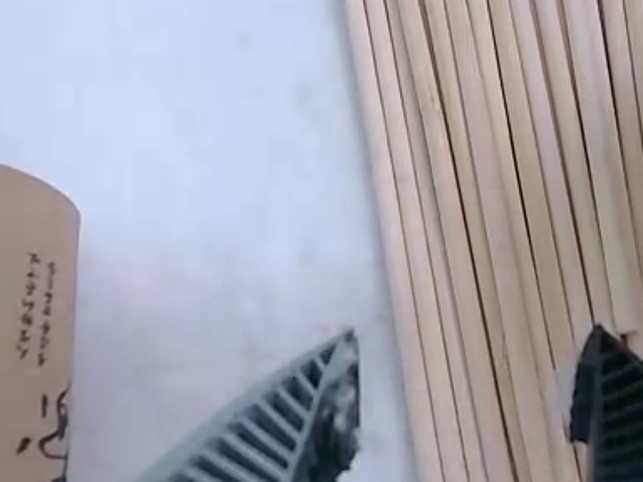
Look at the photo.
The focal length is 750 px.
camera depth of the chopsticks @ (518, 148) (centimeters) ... 18.7
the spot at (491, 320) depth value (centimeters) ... 17.7
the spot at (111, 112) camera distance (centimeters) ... 21.3
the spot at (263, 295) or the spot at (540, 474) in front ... spot at (540, 474)
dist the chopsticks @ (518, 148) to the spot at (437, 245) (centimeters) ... 3.3
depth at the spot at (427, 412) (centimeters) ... 17.4
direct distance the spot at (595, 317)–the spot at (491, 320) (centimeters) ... 2.4
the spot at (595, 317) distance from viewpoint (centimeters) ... 17.3
